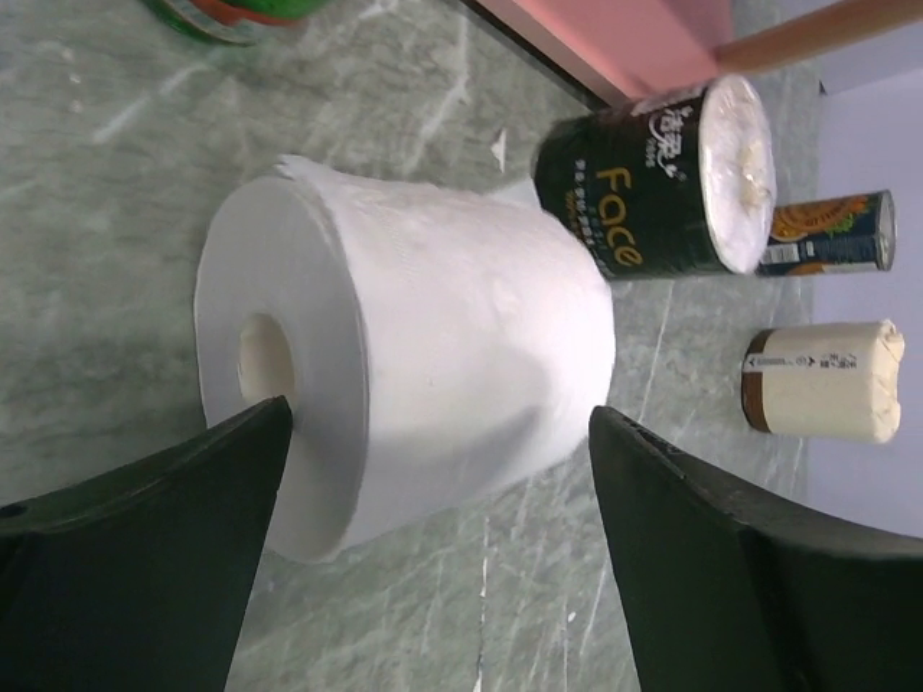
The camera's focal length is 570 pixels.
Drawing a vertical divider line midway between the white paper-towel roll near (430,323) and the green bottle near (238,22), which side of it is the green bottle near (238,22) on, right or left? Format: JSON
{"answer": "left"}
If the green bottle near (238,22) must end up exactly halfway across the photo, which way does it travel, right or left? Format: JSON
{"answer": "right"}
